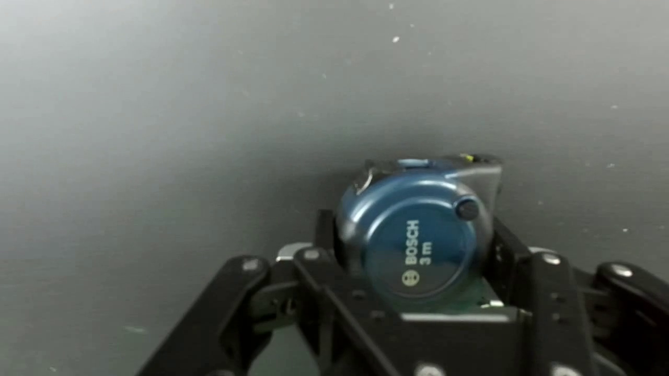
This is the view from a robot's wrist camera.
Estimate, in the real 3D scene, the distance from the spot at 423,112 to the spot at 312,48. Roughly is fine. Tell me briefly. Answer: The Euclidean distance from the spot at 423,112 to the spot at 312,48 measures 57mm.
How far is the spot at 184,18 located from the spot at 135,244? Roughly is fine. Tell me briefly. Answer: The segment joining the spot at 184,18 and the spot at 135,244 has a length of 107mm.
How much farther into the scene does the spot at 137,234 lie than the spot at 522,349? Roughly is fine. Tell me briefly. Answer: Relative to the camera, the spot at 137,234 is deeper than the spot at 522,349 by 97mm.
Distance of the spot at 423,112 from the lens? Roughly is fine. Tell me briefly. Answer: From the viewpoint of this photo, the spot at 423,112 is 174mm away.
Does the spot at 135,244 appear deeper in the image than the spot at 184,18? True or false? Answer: true
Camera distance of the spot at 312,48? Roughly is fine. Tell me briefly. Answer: From where the picture was taken, the spot at 312,48 is about 161mm away.
